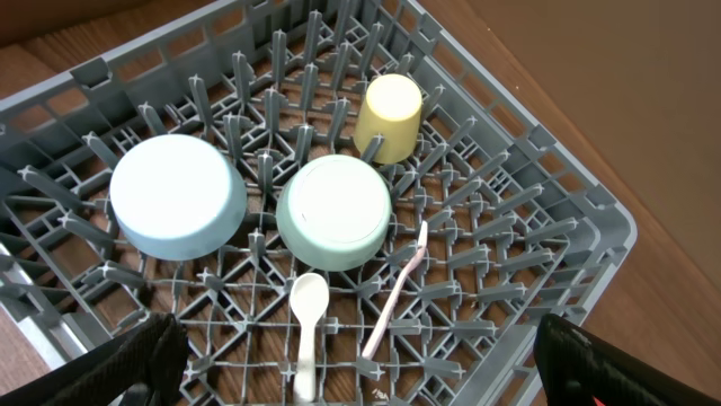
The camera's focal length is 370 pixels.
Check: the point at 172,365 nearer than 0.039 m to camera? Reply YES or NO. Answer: NO
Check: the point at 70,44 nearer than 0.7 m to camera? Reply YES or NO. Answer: YES
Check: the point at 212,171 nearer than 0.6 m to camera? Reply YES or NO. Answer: YES
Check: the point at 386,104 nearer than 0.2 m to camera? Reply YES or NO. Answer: NO
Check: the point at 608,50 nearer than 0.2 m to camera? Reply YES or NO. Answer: NO
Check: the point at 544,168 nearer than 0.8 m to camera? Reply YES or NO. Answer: YES
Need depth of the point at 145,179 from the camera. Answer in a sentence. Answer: From the lens, the point at 145,179 is about 0.313 m away.
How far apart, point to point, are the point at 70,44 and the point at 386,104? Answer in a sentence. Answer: The point at 386,104 lies at a distance from the point at 70,44 of about 0.393 m.
